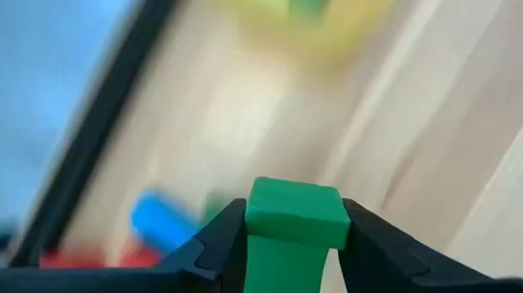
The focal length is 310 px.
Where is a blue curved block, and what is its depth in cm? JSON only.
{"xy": [163, 227], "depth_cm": 20.6}
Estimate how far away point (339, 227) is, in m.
0.086
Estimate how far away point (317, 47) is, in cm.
20.8
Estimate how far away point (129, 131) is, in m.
0.226
